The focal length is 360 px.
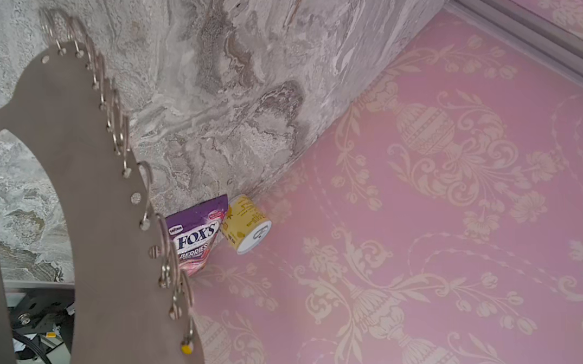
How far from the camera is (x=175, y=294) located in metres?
0.106

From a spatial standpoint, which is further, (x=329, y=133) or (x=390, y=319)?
(x=329, y=133)

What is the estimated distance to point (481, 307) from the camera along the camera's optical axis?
2.199 ft

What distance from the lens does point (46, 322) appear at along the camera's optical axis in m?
0.383

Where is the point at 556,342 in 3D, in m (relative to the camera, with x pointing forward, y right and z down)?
(0.646, 0.378, 0.229)

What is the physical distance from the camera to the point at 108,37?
9.95 inches

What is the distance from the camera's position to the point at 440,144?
2.441 ft

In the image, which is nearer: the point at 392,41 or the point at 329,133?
the point at 392,41

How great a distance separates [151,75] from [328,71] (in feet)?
1.028

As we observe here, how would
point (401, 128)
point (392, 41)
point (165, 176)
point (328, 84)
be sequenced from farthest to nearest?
1. point (401, 128)
2. point (392, 41)
3. point (328, 84)
4. point (165, 176)

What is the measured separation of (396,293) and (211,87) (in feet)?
1.608

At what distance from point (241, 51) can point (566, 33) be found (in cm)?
57.9

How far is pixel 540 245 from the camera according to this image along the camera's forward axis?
682 mm

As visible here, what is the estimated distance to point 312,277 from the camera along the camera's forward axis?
0.720m

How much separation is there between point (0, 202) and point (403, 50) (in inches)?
28.99

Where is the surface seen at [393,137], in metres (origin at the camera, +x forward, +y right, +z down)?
(0.762, 0.175, -0.073)

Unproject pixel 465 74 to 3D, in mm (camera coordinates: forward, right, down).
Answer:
(768, 289, -172)

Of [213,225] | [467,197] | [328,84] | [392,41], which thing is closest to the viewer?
[213,225]

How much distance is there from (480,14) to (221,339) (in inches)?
28.72

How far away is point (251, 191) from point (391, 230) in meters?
0.264

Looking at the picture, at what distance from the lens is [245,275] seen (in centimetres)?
74.0

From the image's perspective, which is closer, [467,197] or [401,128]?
[467,197]

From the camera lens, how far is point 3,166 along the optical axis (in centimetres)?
23.9
